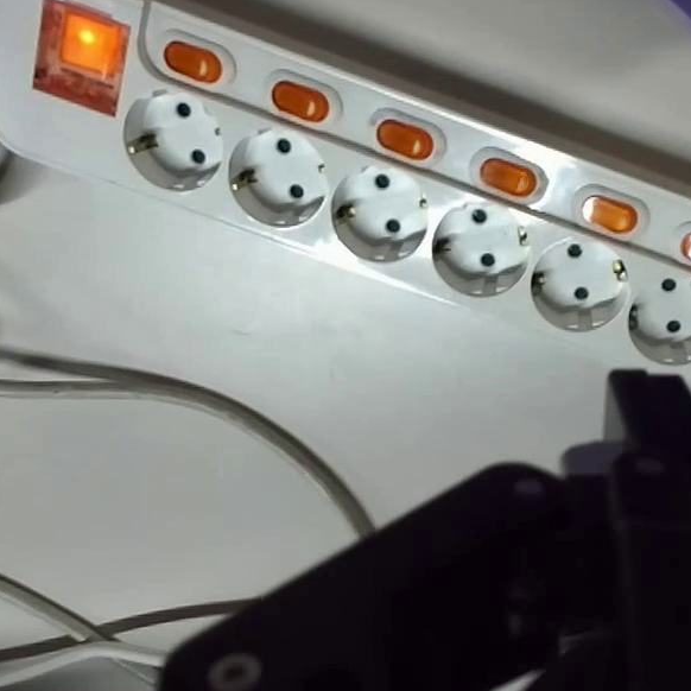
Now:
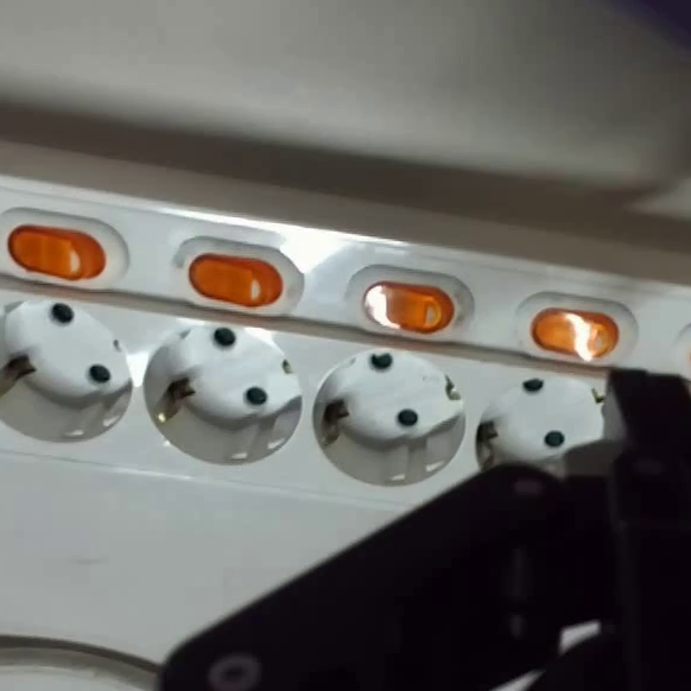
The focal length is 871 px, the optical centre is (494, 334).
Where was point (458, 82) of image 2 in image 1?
[564, 44]
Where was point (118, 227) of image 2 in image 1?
[340, 93]
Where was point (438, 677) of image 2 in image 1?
on the gripper
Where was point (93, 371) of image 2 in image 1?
[292, 188]
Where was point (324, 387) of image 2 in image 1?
[440, 225]
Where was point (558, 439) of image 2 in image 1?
[584, 294]
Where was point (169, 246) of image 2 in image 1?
[369, 110]
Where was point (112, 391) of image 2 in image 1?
[302, 204]
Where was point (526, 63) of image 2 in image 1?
[610, 39]
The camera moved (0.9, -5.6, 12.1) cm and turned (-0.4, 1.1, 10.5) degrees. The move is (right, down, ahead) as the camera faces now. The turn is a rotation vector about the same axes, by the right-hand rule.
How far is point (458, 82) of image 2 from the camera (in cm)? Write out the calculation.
Match in image 1: (564, 44)
Lens distortion: small
With the camera's turn undone = (564, 44) rotated by (0.4, -1.1, -10.5) degrees = (493, 31)
Parallax in y = 31 - 82 = -51 px
Pixels from centre = 31 - 334 = -303 px
Depth = (focal length · move down - pixels from centre · move ahead) / parallax = (871 · (-5.6) - (-303) · 12.1) / (-51) = (-4877.6 - (-3666.3)) / (-51) = -1211.3 / (-51) = 23.8 cm
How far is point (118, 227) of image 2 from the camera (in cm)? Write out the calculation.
Match in image 1: (340, 93)
Lens distortion: small
With the camera's turn undone = (340, 93) rotated by (0.4, -1.1, -10.5) degrees = (280, 119)
Parallax in x = 280 - 118 = 162 px
Pixels from centre = 280 - 494 = -214 px
Depth = (focal length · move right - pixels from centre · move ahead) / parallax = (871 · 0.9 - (-214) · 12.1) / 162 = (783.9 - (-2589.4)) / 162 = 3373.3 / 162 = 20.8 cm
